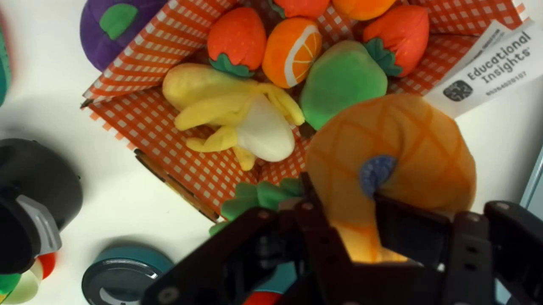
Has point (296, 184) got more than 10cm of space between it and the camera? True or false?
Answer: true
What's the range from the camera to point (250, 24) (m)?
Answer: approx. 0.24m
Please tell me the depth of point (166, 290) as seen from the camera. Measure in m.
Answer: approx. 0.08m
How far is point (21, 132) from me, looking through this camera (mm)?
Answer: approx. 327mm
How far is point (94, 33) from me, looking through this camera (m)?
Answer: approx. 0.24m
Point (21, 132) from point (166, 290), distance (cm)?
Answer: approx. 34cm
